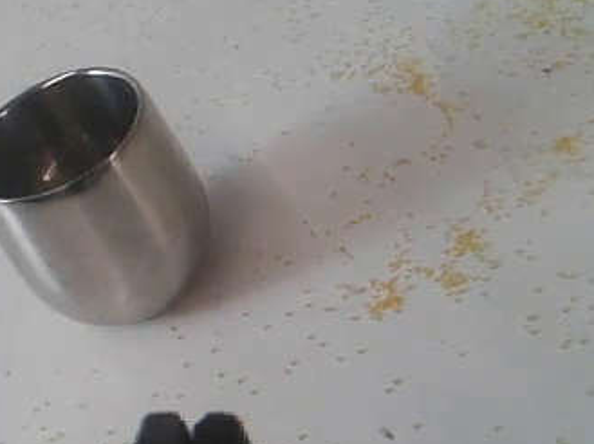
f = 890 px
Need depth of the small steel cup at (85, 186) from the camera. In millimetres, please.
Approximately 278 millimeters
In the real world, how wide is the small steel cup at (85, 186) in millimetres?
Approximately 69 millimeters
